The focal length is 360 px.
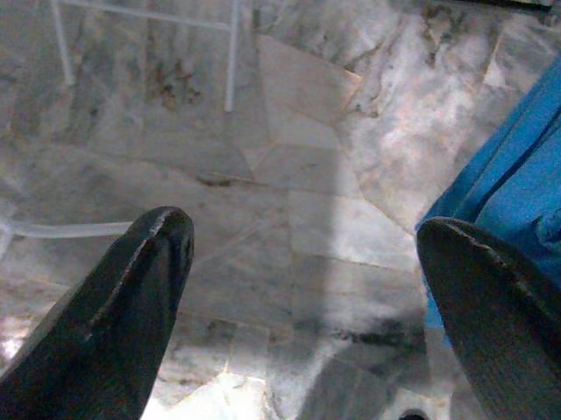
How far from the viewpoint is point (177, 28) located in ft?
3.321

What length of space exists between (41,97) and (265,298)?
0.745 metres

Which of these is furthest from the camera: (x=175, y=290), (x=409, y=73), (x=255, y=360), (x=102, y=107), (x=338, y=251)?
(x=409, y=73)

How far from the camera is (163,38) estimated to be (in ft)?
3.241

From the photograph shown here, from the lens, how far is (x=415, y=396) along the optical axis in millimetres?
652

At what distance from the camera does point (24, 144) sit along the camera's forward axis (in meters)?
0.824

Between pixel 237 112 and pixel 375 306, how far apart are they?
56.4 cm

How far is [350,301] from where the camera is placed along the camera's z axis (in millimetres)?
717

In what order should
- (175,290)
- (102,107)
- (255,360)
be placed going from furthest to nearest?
(102,107) → (255,360) → (175,290)

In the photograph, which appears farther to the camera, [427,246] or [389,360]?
[389,360]

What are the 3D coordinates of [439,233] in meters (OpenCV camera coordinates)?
(0.039, 0.006, 0.088)

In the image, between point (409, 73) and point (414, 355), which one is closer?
point (414, 355)

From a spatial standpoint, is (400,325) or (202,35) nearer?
(400,325)

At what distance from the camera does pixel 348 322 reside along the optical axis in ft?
2.289

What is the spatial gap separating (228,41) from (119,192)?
53.1 cm

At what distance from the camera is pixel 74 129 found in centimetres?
84.6

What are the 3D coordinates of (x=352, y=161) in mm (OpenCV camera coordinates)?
(167, -116, 863)

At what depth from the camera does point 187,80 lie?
92.7cm

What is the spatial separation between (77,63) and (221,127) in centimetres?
42.9

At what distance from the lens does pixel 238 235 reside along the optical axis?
75.6cm

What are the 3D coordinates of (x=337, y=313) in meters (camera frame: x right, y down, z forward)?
(0.107, 0.208, 0.703)

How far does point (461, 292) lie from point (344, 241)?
0.700 m

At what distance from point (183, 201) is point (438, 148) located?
63.9cm
